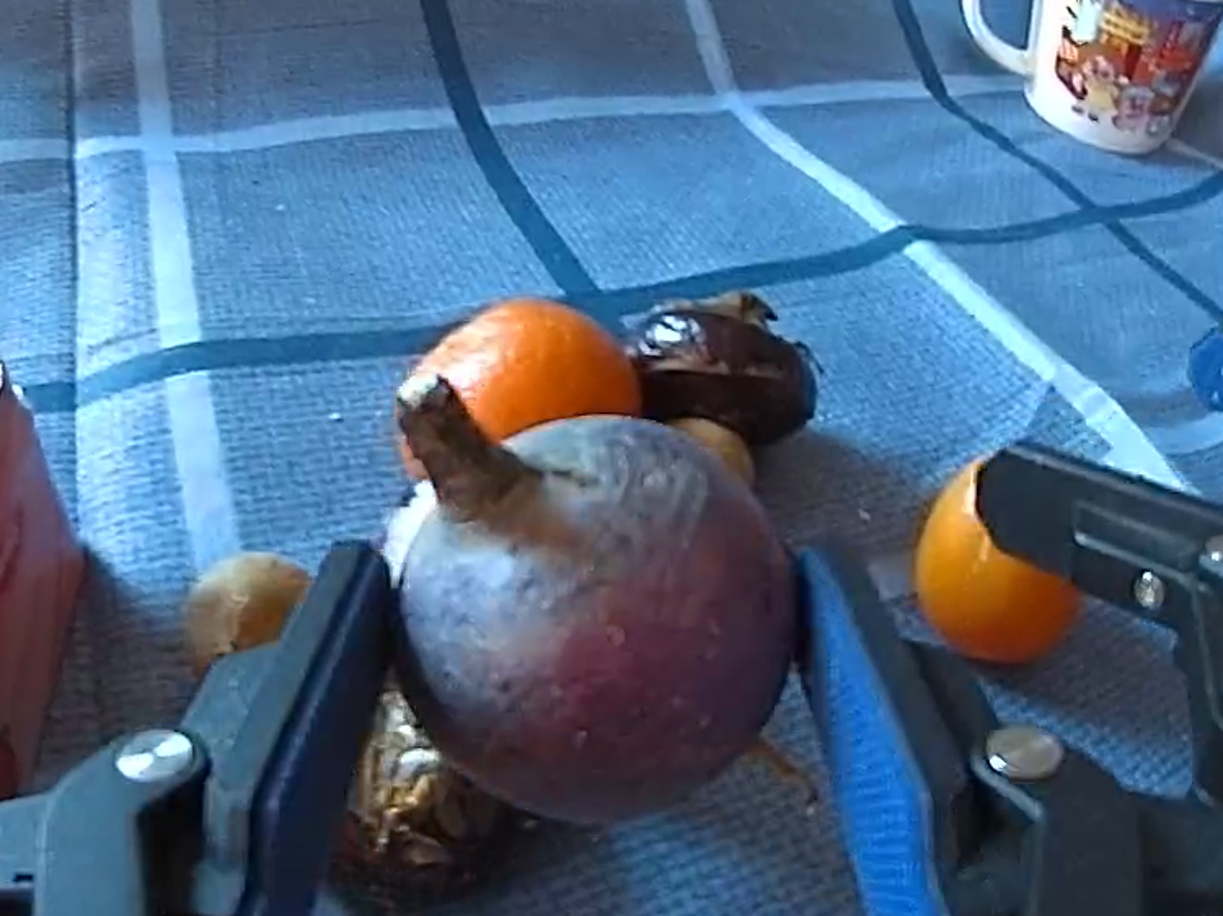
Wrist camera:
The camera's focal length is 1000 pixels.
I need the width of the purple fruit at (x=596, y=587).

roughly 44 mm

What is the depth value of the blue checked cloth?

Its depth is about 291 mm.

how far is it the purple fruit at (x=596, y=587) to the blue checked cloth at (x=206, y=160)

It comes to 238 mm.

